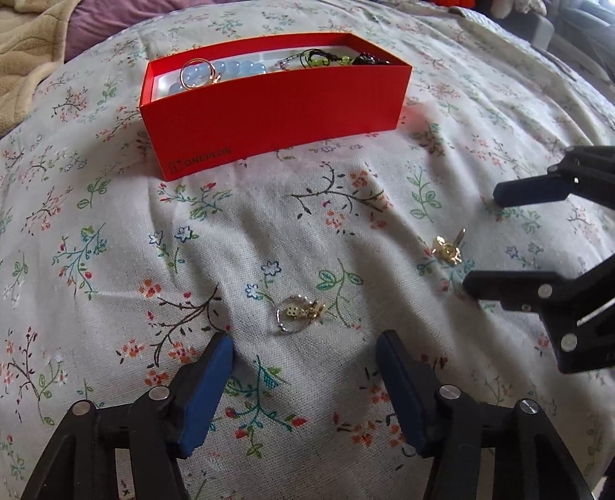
Q: What's the z-distance of the spot at column 384, row 389 from the camera?
A) 32mm
B) 71mm
C) 48mm
D) 106mm
A: D) 106mm
Q: Camera distance of the spot at column 182, row 316?
A) 16mm
B) 30mm
C) 115mm
D) 59mm
A: C) 115mm
Q: Give me the range from the camera to the spot at column 359, row 271.
A) 244mm
B) 135mm
C) 74mm
D) 441mm
A: B) 135mm
Q: Which one is deeper in the image, the spot at column 404, row 369 or the spot at column 363, row 215?
A) the spot at column 404, row 369
B) the spot at column 363, row 215
A: B) the spot at column 363, row 215
Q: Which has the lower depth value, the spot at column 486, row 412 or the spot at column 390, row 265?
A) the spot at column 486, row 412
B) the spot at column 390, row 265
A: A) the spot at column 486, row 412
Q: What's the as-the-crow-flies distance from the spot at column 486, row 412 to the spot at column 359, row 271?
A) 87mm
B) 26mm
C) 58mm
D) 39mm
A: A) 87mm
